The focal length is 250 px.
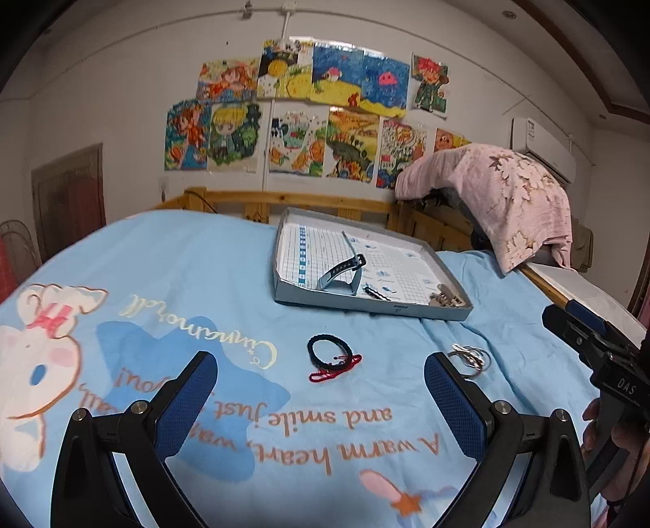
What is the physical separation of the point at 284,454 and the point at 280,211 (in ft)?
3.617

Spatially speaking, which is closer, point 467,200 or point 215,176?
point 467,200

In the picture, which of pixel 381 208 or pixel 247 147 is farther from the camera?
pixel 381 208

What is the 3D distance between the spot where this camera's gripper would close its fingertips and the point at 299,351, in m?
0.159

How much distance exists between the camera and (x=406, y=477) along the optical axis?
14.3 centimetres

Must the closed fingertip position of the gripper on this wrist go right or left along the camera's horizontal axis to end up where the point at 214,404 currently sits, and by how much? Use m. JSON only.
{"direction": "left", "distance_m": 0.095}

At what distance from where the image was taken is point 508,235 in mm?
481

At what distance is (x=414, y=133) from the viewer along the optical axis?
1.055 m

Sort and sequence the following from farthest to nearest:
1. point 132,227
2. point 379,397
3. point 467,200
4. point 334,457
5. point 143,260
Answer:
point 467,200 → point 132,227 → point 143,260 → point 379,397 → point 334,457

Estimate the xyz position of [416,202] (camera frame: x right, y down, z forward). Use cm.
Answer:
(42.3, -36.0, 101.6)

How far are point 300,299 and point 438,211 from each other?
865 mm

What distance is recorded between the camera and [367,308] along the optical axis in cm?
35.2

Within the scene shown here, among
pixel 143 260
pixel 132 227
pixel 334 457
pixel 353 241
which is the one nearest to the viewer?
pixel 334 457

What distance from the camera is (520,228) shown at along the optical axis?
47.6 centimetres

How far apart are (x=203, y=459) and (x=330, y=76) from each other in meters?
1.338

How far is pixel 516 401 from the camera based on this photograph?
8.73 inches

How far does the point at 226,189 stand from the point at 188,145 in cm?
31.6

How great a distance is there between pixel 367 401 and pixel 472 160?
75.6 cm

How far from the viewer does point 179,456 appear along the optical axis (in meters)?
0.127

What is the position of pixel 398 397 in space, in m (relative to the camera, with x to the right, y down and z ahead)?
(0.082, 0.121, 0.236)

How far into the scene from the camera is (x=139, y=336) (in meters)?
0.199

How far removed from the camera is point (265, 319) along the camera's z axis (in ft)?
1.012

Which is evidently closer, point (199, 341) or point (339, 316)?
point (199, 341)

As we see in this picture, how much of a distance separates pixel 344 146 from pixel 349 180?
17.0cm

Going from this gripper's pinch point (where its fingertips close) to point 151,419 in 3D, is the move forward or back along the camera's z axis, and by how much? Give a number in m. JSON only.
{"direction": "back", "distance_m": 0.076}

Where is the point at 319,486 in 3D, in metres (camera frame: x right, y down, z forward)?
(-0.001, 0.149, 0.139)

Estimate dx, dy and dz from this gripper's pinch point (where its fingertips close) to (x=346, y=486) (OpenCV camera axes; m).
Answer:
(0.019, 0.114, 0.008)
